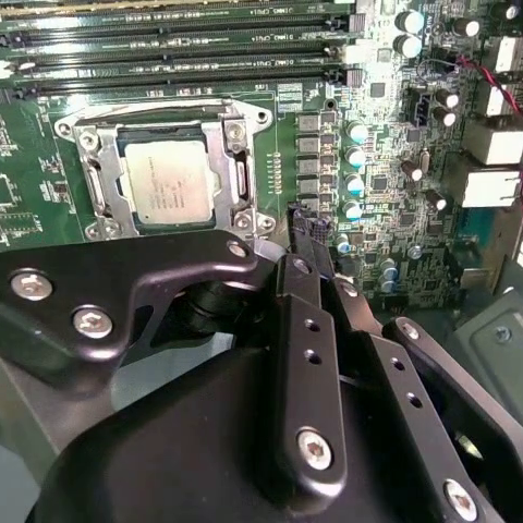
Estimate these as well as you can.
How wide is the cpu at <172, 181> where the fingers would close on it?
~4 cm
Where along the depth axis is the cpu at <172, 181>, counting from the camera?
~21 cm
